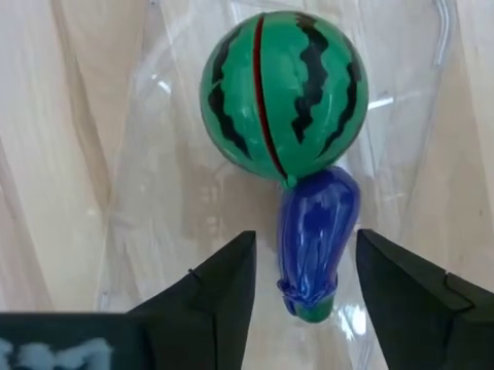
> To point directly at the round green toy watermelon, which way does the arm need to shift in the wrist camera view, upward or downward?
Up
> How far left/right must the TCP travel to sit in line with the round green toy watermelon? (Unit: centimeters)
Left by 0.7 cm
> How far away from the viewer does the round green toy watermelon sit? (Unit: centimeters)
10.0 cm
